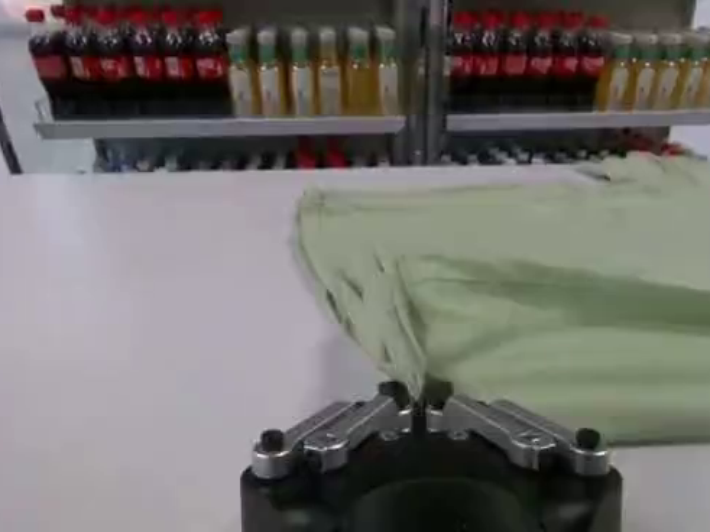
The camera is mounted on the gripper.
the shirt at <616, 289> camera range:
29.6 centimetres.
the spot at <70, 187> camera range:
51.0 centimetres.
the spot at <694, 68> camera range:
124.1 centimetres.
